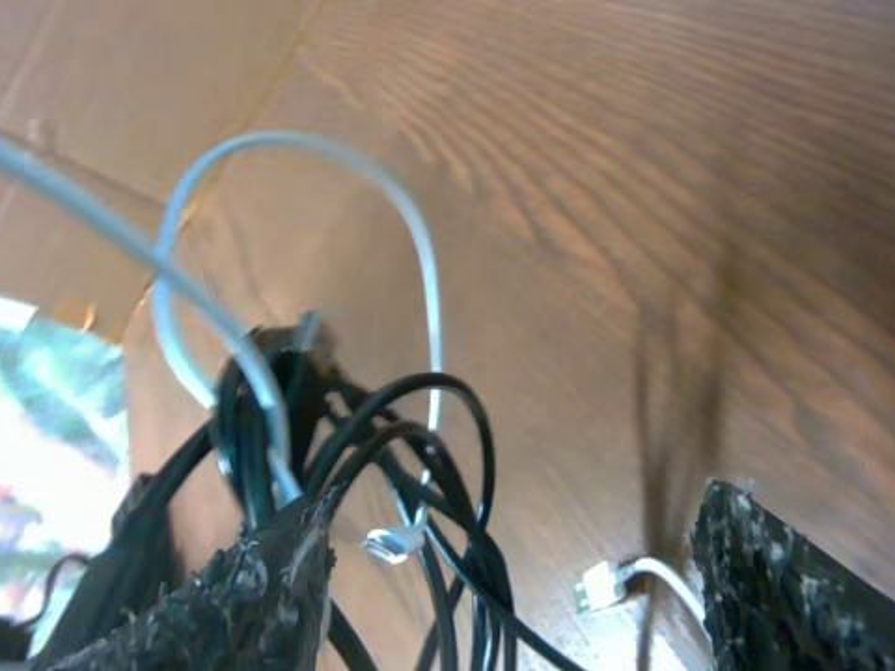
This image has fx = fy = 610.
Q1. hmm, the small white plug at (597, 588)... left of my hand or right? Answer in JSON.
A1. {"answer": "right"}

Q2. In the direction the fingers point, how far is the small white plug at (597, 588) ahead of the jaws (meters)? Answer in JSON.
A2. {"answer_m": 0.103}

